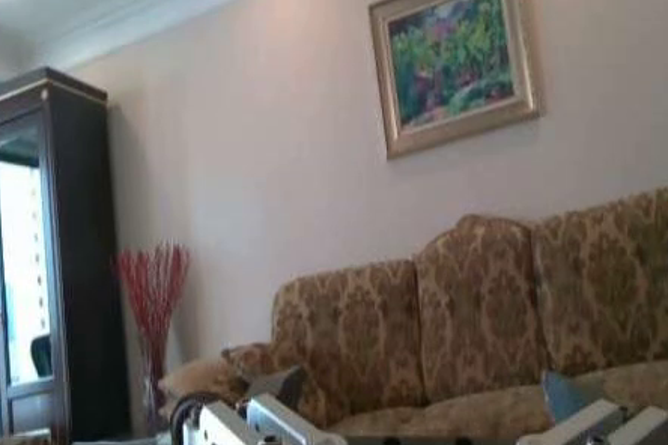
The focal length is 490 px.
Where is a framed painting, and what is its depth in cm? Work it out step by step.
Location: (452, 41)
Edge pixels: (378, 68), (528, 44)
Size in pixels = √((528 - 378)² + (68 - 44)²) = 152 px
True size ≈ 78.9 cm
Distance = focal length · true size / size in pixels = 490 · 78.9 / 152 = 254.3 cm
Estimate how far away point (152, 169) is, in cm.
303.7
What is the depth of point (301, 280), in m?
2.44
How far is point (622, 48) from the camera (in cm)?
237.3
